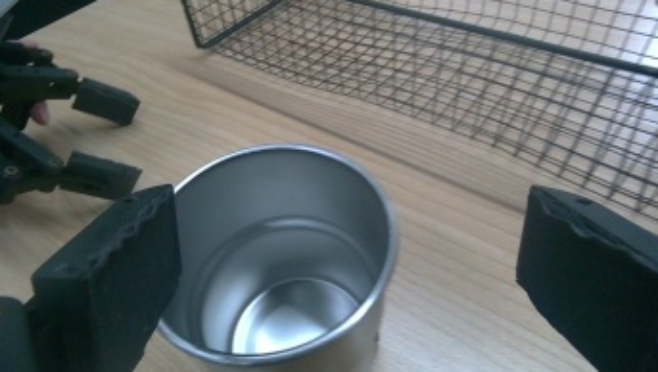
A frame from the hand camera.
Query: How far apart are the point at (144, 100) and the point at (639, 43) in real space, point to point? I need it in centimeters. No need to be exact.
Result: It comes to 38cm.
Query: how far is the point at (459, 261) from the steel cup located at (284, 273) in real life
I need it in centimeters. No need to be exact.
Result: About 9cm, straight-line.
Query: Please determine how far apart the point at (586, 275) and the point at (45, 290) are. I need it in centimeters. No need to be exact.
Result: Roughly 9cm.
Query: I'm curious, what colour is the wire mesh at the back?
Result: The wire mesh is black or very dark.
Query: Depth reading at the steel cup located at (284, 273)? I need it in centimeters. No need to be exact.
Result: About 19cm.
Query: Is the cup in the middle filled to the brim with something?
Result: No, the cup in the middle is empty.
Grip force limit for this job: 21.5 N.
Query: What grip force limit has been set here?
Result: 21.5 N
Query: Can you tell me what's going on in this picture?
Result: An empty metal cup stands on a wooden surface between dark gripper fingers, with a wire basket behind it and another dark jointed gripper or hand at the left.
